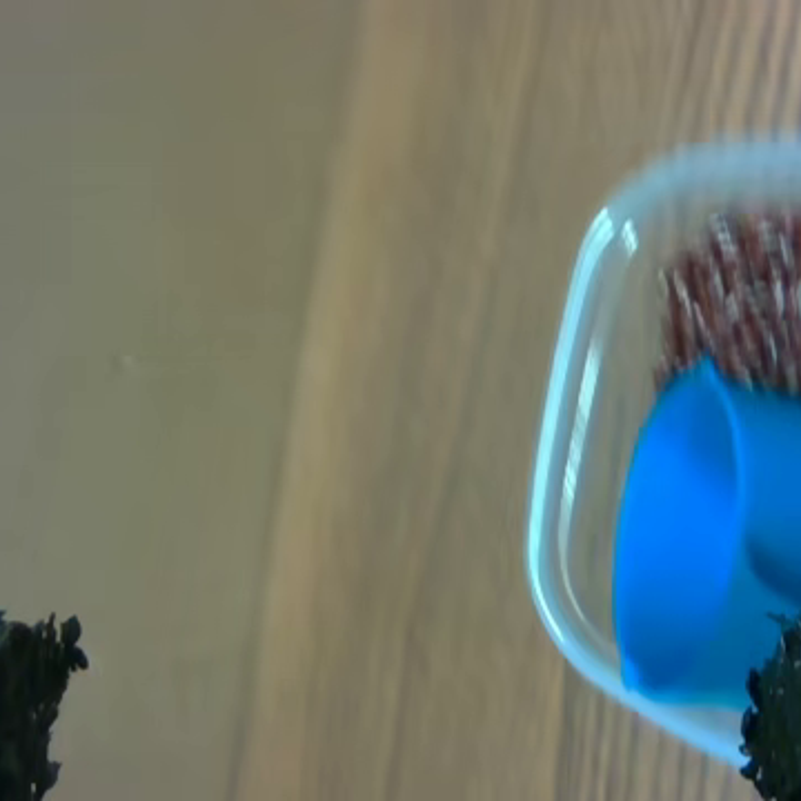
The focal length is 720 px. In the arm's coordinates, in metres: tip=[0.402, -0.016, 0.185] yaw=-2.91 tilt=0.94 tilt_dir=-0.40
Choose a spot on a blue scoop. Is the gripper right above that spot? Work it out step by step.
Blue scoop: pixel (764, 519)
Going straight down, the gripper lands at: (755, 576)
Offset right in the picture ≈ 0.002 m
Offset up in the picture ≈ 0.013 m
Picture right, in the arm's axes = (cos(yaw), sin(yaw)) = (cos(-2.91), sin(-2.91)) = (-0.973, -0.230)
Picture up, in the arm's axes = (-sin(yaw), cos(yaw)) = (0.230, -0.973)
Move = offset right * picture right + offset up * picture up = 0.002 * (-0.973, -0.230) + 0.013 * (0.230, -0.973) = (0.001, -0.013) m
Goal = tip + move = (0.402, -0.016) + (0.001, -0.013) = (0.403, -0.029) m
Distance to move = sqrt(0.001^2 + (-0.013)^2) = 0.013 m
Lined up (within 0.02 m)? 0.013 < 0.02, so yes
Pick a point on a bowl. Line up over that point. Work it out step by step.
Bowl: pixel (715, 179)
Going straight down, the gripper lands at: (755, 576)
Offset right in the picture ≈ -0.019 m
Offset up in the picture ≈ 0.104 m
Picture right, in the arm's axes = (cos(yaw), sin(yaw)) = (cos(-2.91), sin(-2.91)) = (-0.973, -0.230)
Picture up, in the arm's axes = (-sin(yaw), cos(yaw)) = (0.230, -0.973)
Move = offset right * picture right + offset up * picture up = -0.019 * (-0.973, -0.230) + 0.104 * (0.230, -0.973) = (0.042, -0.097) m
Goal = tip + move = (0.402, -0.016) + (0.042, -0.097) = (0.444, -0.113) m
Distance to move = sqrt(0.042^2 + (-0.097)^2) = 0.106 m
Already lined up (within 0.02 m)? 0.106 >= 0.02, so no
